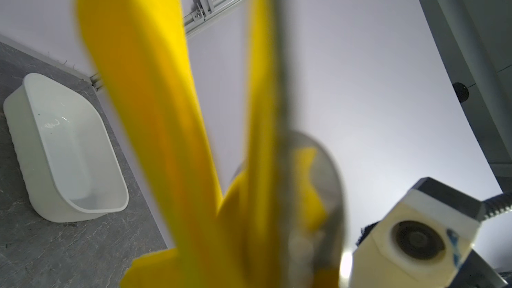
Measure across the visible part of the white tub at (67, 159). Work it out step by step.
Actual size ≈ 16.6 cm
Opposite edges: (18, 159), (106, 132)
Size in the image = √((106 - 18)² + (159 - 132)²) = 92 px
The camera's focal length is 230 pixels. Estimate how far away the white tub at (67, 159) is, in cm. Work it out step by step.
Depth = focal length × actual size / size in the image = 230 × 16.6 / 92 = 41.5 cm
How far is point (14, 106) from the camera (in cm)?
36.2
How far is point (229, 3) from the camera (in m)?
0.66
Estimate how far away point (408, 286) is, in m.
0.12
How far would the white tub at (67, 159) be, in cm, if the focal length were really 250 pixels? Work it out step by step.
Depth = focal length × actual size / size in the image = 250 × 16.6 / 92 = 45.1 cm
